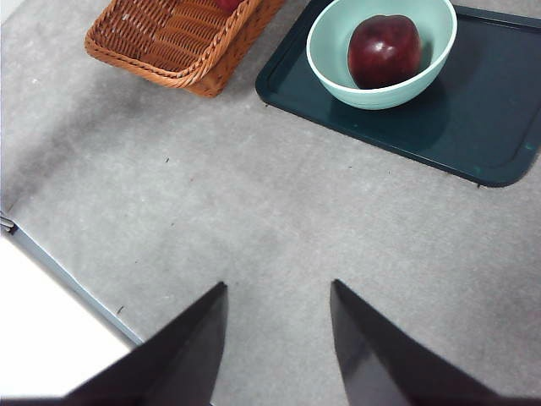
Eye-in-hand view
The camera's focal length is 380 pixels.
Aligning the fingers with the plum seen at (385, 50), as seen in the wrist camera, takes a vertical move of 0.074 meters up.
The scene depth at the plum seen at (385, 50) is 0.315 meters.
Compared with the jaws, the plum seen at (385, 50) is off to the right.
